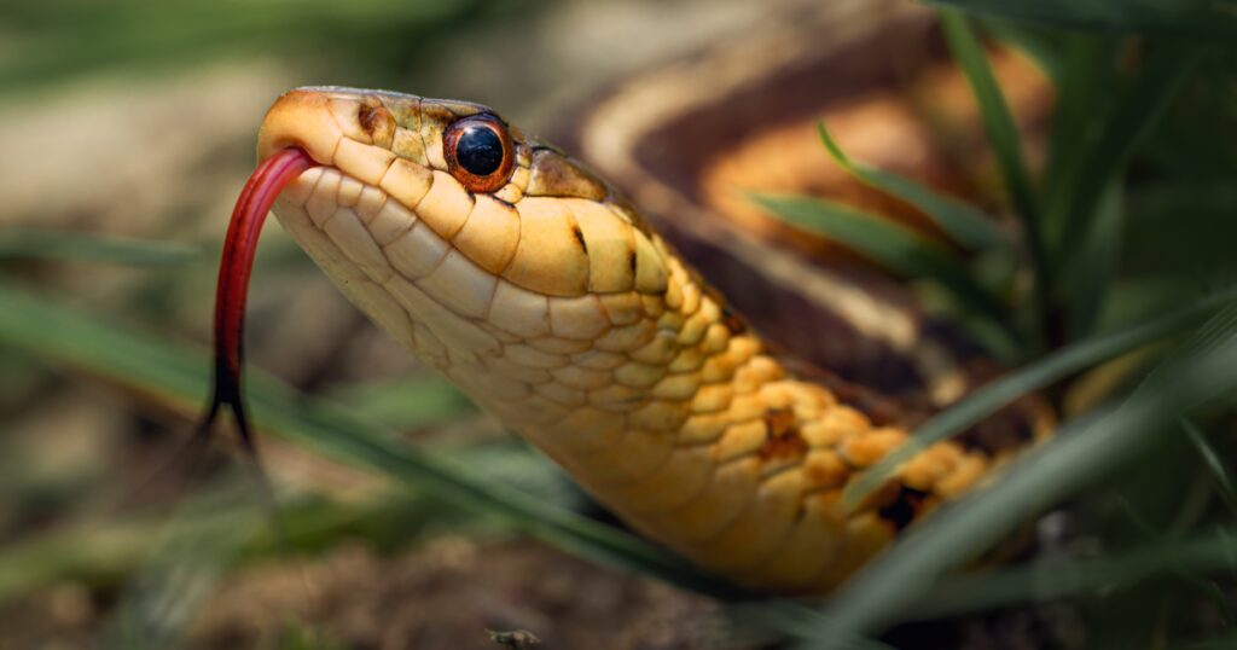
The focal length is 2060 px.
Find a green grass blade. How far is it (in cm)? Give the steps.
Location: (1002, 146)
Endpoints: (956, 12), (1046, 309)
Apparent span = sqrt((1046 - 956)**2 + (309 - 12)**2) = 310 px
Physical span ~ 2.2 cm
Distance = focal length * physical span / apparent span = 2060 * 2.2 / 310 = 14.6 cm
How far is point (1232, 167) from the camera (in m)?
0.14
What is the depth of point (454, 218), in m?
0.12
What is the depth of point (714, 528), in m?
0.13
